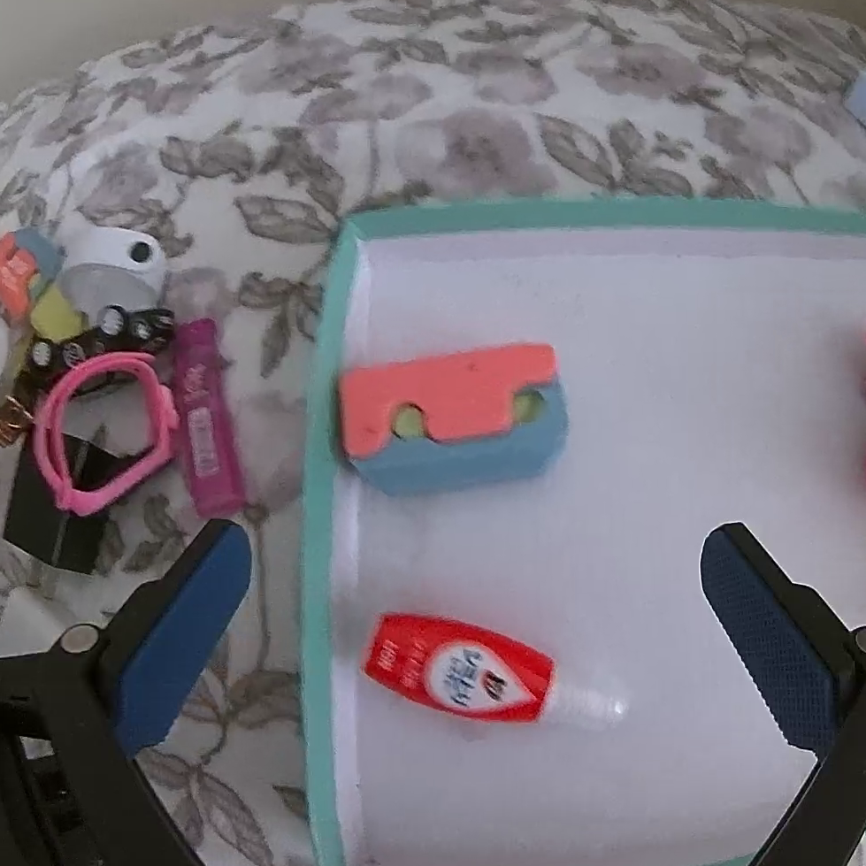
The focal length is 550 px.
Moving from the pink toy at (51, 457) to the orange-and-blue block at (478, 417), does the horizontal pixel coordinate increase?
yes
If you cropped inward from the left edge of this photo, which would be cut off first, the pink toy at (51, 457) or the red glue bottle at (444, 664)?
the pink toy
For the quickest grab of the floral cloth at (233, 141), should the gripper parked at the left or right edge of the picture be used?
left
